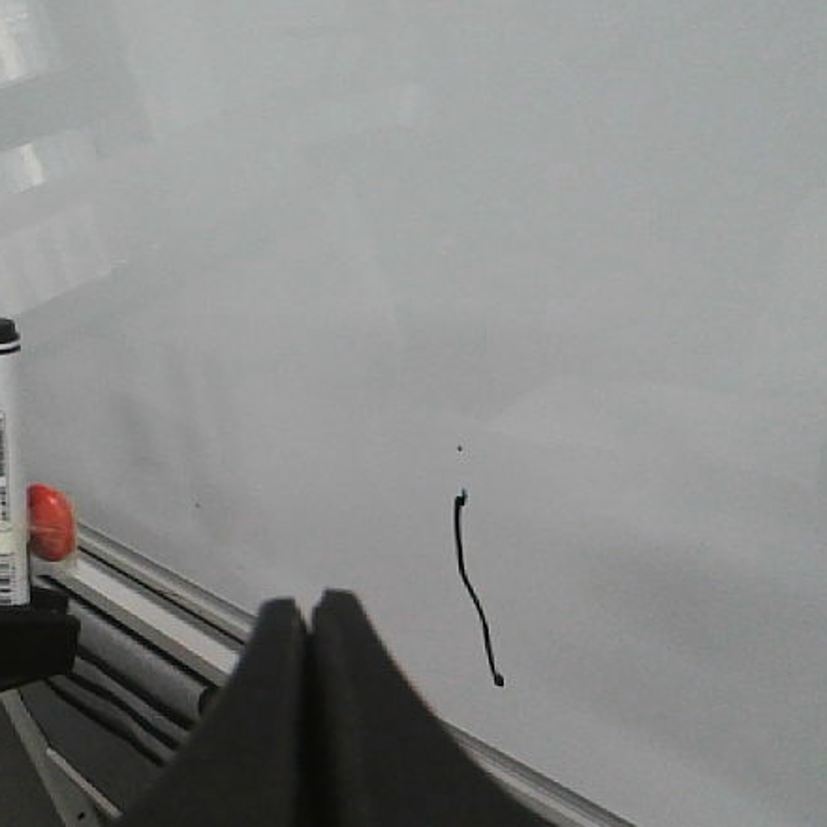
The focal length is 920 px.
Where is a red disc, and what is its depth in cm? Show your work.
Position in the image: (53, 519)
Opposite edges: (51, 487), (51, 561)
Apparent size = 561 - 487 = 74 px
True size ≈ 2.6 cm
Distance from the camera = focal length · true size / apparent size = 920 · 2.6 / 74 = 32.3 cm
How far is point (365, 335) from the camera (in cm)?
29.2
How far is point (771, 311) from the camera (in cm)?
19.5
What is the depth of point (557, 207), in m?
0.220
